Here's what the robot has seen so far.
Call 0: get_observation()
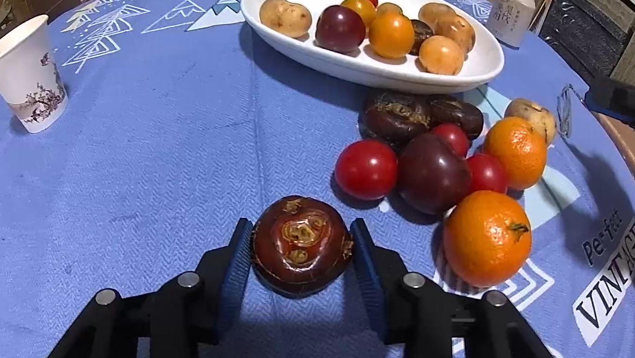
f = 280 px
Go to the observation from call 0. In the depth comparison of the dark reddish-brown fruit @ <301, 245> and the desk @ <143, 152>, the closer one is the dark reddish-brown fruit.
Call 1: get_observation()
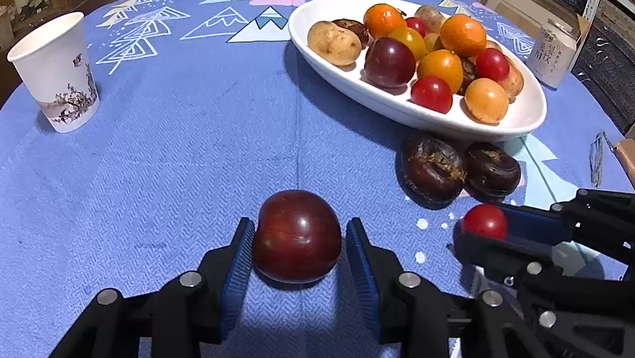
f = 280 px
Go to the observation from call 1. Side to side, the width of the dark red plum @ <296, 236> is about 36 millimetres.
